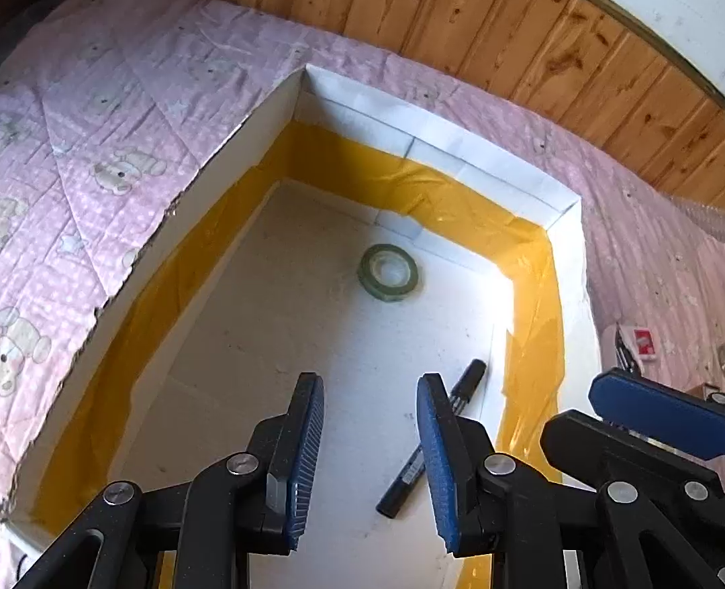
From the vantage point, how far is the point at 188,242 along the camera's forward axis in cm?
19.8

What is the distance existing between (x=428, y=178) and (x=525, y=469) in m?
0.254

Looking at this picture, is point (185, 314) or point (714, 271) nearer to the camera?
point (185, 314)

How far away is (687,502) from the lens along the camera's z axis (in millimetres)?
62

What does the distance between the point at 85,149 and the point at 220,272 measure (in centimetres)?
19.6

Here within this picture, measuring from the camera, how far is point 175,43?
1.366ft

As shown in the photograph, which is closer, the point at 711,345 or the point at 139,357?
the point at 139,357

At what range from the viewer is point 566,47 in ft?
1.513

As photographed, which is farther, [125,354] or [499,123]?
[499,123]

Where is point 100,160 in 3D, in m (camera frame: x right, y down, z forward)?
(-0.237, -0.118, 0.305)

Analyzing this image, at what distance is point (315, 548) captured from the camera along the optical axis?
0.711 feet

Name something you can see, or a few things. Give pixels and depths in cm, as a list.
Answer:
- black marker (406,481): 24.3 cm
- green tape roll (389,270): 32.8 cm
- red card pack (644,341): 36.8 cm
- white foam box (439,149): 27.3 cm

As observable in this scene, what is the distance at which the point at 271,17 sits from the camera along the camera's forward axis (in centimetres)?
50.3

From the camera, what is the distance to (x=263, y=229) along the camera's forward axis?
31.7 centimetres

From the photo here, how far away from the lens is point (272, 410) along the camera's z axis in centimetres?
25.3

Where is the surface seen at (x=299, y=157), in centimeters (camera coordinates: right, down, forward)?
(-5.0, -10.8, 31.5)

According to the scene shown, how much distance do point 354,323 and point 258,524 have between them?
0.235 meters

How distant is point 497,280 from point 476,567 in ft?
0.774
